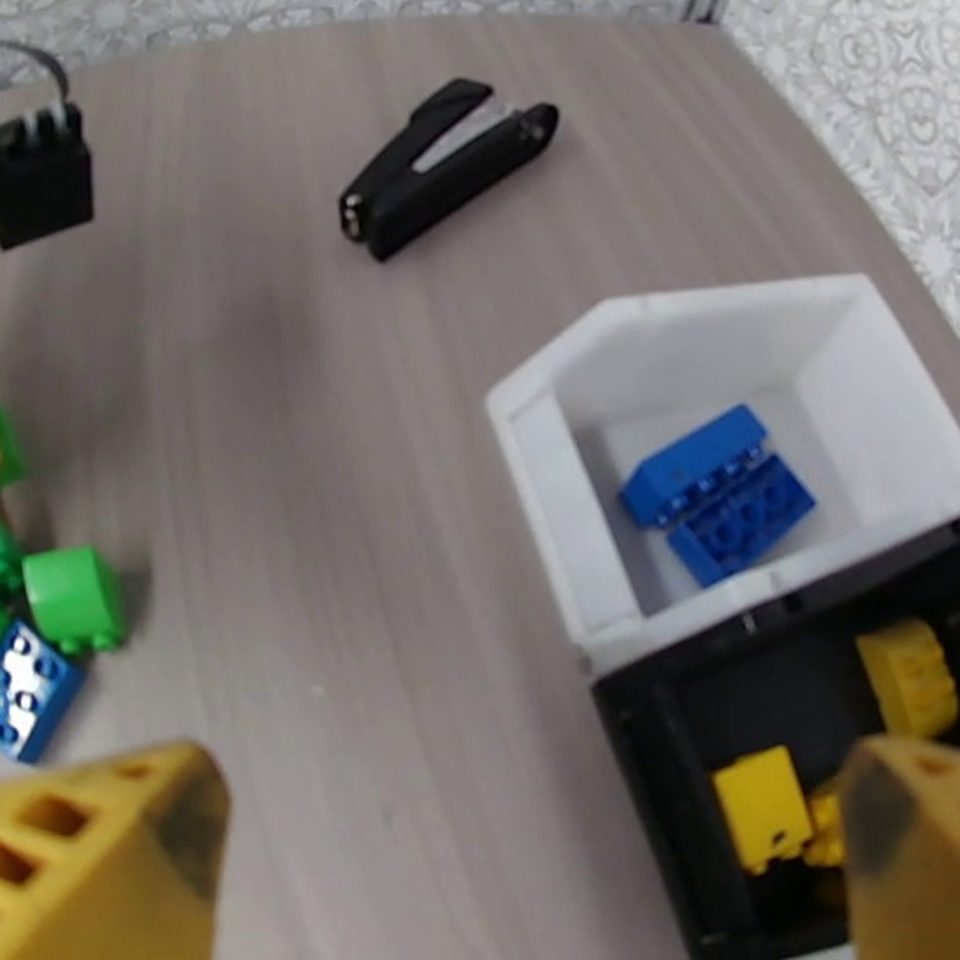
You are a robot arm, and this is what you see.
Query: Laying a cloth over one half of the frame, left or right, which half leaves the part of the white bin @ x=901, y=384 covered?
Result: right
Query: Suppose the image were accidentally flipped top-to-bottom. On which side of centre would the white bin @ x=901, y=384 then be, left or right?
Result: right
